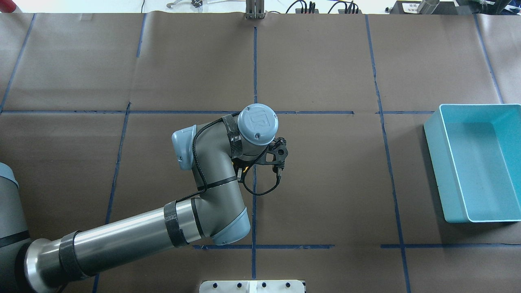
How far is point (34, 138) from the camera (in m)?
0.861
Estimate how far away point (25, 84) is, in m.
0.928
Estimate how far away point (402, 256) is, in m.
0.755
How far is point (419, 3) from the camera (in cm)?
110.7
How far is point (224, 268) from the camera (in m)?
0.737
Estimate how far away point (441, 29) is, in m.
1.026
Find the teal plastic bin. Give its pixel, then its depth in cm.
(475, 149), 85.5 cm
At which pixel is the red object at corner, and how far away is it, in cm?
(6, 6), 114.1 cm
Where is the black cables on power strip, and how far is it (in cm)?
(353, 9), 113.2 cm
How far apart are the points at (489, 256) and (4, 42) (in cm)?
164.2
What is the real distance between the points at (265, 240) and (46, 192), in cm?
62.8
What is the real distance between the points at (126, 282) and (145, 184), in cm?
25.5
